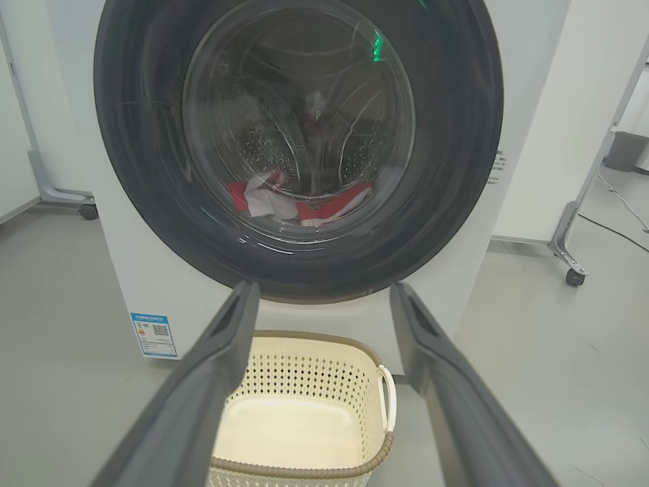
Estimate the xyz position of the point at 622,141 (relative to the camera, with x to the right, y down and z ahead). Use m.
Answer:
(2.300, -0.791, 2.463)

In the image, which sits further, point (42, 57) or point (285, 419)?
point (42, 57)

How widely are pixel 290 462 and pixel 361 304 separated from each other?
0.870 feet

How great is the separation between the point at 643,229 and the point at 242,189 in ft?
6.333

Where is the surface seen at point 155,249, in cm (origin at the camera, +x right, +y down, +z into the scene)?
(-25.7, 1.0, 50.7)

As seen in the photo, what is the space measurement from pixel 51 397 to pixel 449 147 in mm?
748

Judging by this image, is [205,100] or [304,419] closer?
[205,100]

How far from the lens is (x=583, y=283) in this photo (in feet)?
3.392

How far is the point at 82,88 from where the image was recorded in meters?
0.405

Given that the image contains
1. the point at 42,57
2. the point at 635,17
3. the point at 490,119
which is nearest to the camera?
the point at 490,119

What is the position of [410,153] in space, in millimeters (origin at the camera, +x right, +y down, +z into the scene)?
(109, -115, 426)

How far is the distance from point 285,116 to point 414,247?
0.261 meters

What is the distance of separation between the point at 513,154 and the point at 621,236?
1.474 m

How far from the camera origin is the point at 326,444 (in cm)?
51.4

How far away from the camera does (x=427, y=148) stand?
1.312ft

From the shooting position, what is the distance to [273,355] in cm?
55.4

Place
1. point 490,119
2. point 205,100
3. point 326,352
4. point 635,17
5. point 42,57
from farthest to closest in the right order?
point 42,57, point 635,17, point 326,352, point 205,100, point 490,119

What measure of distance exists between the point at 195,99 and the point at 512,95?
0.388 meters

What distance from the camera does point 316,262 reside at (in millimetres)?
468

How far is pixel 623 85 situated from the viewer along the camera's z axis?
2.819 ft

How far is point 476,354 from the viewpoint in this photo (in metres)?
0.722

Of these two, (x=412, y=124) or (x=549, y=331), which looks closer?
(x=412, y=124)

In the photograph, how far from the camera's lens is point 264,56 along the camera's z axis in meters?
0.431
